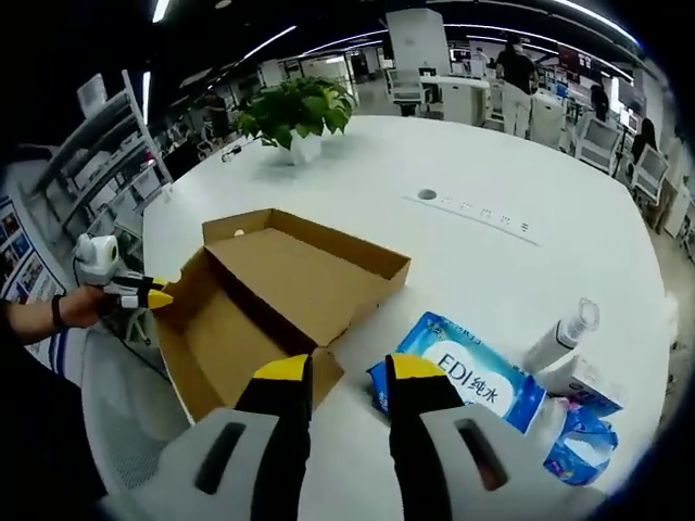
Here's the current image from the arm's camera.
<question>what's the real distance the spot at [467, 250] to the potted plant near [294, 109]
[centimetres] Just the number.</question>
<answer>56.0</answer>
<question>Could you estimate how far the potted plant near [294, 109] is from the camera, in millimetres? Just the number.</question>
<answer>529</answer>
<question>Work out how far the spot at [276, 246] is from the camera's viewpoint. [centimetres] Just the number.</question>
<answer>35.7</answer>
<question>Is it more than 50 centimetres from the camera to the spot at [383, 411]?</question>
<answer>No.</answer>
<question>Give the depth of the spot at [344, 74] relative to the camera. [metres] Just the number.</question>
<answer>4.403</answer>
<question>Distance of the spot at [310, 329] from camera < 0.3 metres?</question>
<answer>Yes.</answer>
